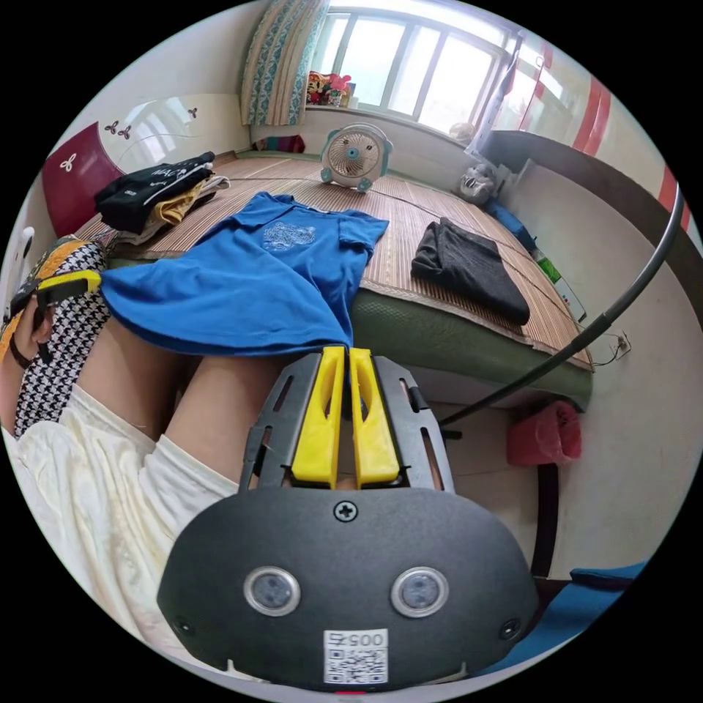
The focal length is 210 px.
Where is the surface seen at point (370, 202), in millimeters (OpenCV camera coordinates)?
(61, -574, 648)

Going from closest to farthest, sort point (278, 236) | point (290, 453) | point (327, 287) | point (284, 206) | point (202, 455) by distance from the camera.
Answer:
point (290, 453)
point (202, 455)
point (327, 287)
point (278, 236)
point (284, 206)

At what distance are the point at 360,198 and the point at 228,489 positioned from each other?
90.8cm

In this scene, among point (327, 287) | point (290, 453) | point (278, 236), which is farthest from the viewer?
point (278, 236)

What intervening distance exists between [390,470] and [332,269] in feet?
1.28

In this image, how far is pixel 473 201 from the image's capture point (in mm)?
1134

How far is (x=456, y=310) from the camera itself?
0.39 m

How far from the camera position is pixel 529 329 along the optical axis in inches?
17.47

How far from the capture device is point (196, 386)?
0.638 feet

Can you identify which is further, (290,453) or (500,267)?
(500,267)

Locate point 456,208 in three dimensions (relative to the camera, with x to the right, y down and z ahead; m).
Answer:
(0.596, -0.851, 0.924)

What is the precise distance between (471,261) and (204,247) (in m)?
0.67

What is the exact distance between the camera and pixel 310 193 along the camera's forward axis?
60.1 centimetres

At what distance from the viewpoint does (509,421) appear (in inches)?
33.46

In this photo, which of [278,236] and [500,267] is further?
[500,267]

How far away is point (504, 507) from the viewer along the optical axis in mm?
618

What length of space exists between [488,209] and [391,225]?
128.4 centimetres

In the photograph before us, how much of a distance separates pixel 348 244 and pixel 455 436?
0.80m

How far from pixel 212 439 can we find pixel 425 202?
3.880ft

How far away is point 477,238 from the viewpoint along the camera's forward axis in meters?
0.53

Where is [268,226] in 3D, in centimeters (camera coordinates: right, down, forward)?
(-22.2, -33.2, 44.5)

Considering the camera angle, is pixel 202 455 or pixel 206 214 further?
pixel 206 214

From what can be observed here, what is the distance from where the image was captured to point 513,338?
1.328ft
